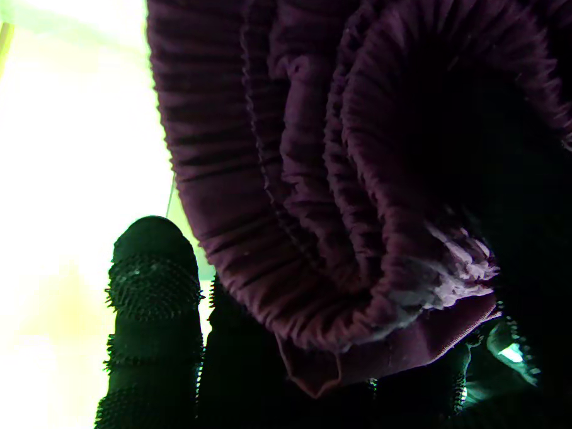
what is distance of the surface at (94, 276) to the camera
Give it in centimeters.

59.8 centimeters

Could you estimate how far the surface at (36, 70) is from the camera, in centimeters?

45.5 centimeters

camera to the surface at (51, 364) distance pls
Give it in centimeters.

56.1 centimeters

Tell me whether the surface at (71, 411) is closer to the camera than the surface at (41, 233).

No

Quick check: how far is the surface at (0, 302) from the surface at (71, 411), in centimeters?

24.5 centimeters

